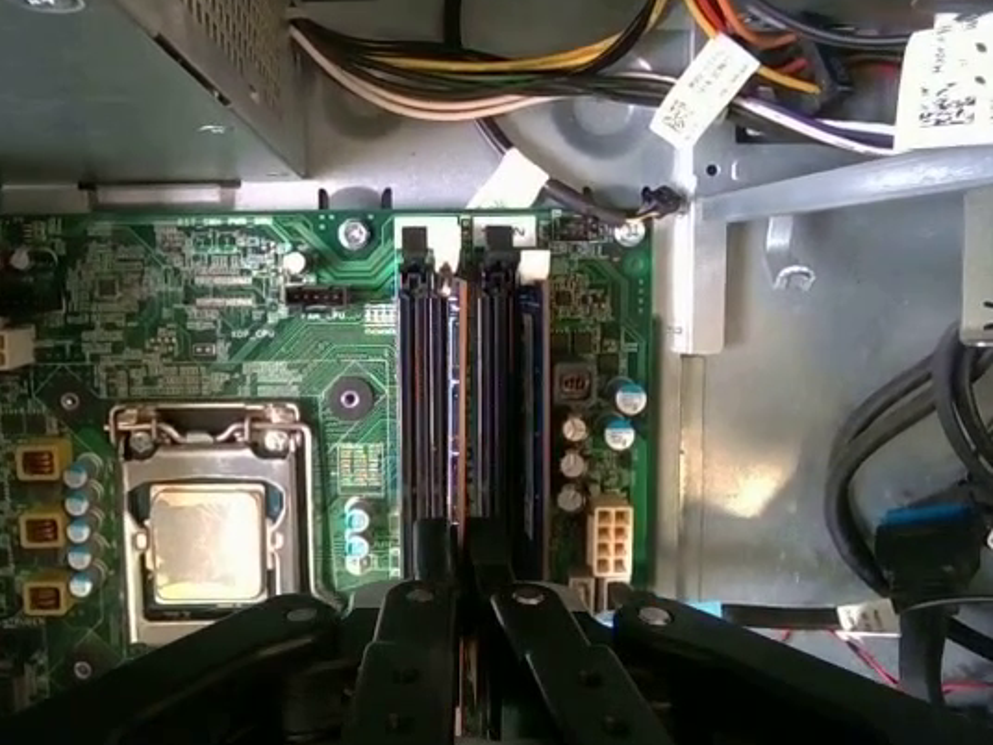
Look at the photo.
Would turning the camera right reduce the error in centring the motherboard located at (x=100, y=432)?
no
If only the right half of the picture were kept, would the processor socket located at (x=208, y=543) be cropped out?
yes
